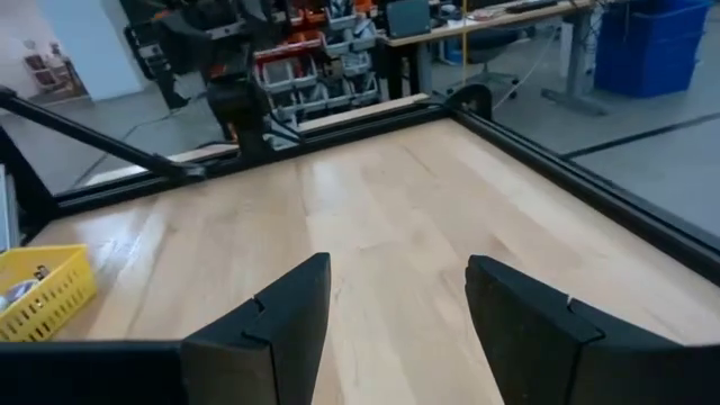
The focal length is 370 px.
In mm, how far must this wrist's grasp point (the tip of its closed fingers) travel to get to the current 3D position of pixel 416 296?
232

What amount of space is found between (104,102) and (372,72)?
424.9cm

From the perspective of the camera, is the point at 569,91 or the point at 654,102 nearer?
the point at 654,102

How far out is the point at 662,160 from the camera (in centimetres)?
196.6

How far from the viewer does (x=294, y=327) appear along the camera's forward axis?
0.229 ft

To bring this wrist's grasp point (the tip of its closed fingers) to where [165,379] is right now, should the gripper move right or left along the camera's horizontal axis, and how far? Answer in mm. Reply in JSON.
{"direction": "left", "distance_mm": 30}

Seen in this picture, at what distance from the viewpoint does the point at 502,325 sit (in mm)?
84

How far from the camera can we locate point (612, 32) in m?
2.667

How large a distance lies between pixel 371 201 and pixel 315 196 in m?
0.089

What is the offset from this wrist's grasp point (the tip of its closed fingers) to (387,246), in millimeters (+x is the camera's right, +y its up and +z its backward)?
(17, -26, -287)

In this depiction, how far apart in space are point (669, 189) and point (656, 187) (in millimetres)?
52

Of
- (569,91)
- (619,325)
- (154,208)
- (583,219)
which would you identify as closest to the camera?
(619,325)

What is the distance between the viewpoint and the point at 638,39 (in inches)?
99.53

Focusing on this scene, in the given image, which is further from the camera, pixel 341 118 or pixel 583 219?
pixel 341 118

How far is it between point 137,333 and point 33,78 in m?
5.689

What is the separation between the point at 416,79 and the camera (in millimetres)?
2584

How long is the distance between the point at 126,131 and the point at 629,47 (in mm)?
4262

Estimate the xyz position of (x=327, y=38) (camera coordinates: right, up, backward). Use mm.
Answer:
(-200, 969, -2125)

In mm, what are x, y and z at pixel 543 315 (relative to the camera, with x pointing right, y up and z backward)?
(34, -20, -68)

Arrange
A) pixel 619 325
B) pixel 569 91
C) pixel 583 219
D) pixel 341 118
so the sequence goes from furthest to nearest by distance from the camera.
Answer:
pixel 569 91
pixel 341 118
pixel 583 219
pixel 619 325

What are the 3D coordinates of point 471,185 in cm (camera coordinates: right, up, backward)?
(14.1, 2.7, -47.3)

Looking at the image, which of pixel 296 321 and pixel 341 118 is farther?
pixel 341 118

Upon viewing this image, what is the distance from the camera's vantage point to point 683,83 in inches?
106.50

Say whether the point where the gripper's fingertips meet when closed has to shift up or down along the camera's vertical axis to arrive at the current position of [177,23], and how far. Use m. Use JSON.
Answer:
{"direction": "up", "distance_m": 0.205}

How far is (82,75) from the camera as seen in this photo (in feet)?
14.451

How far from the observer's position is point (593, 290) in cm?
30.0

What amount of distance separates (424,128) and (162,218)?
454mm
